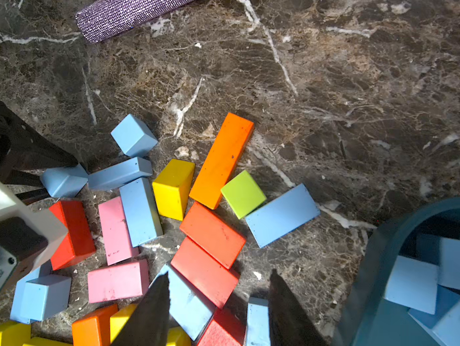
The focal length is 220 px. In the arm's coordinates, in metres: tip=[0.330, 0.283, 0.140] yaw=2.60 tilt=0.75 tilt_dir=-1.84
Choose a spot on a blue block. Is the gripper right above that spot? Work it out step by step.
Blue block: pixel (189, 302)
Going straight down, the gripper lands at: (249, 249)
Offset right in the picture ≈ -0.054 m
Offset up in the picture ≈ -0.042 m
Picture right, in the arm's axes = (cos(yaw), sin(yaw)) = (cos(2.60), sin(2.60)) = (-0.857, 0.516)
Picture up, in the arm's axes = (-sin(yaw), cos(yaw)) = (-0.516, -0.857)
Move = offset right * picture right + offset up * picture up = -0.054 * (-0.857, 0.516) + (-0.042) * (-0.516, -0.857) = (0.068, 0.008) m
Goal = tip + move = (0.330, 0.283) + (0.068, 0.008) = (0.398, 0.291) m
Length of the move = sqrt(0.068^2 + 0.008^2) = 0.068 m
Lined up (within 0.02 m)? 0.068 >= 0.02, so no
